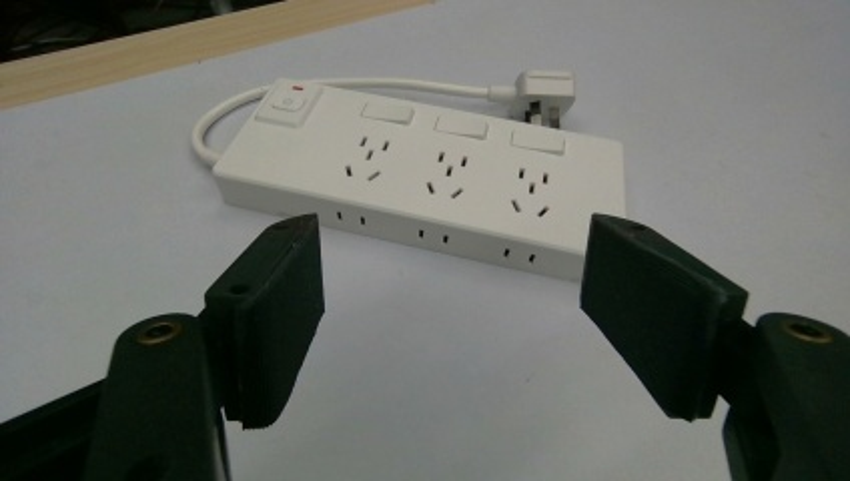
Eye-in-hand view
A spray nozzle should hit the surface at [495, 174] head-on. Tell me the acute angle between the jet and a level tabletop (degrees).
90
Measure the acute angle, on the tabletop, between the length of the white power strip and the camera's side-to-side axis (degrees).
14
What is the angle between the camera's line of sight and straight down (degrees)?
35
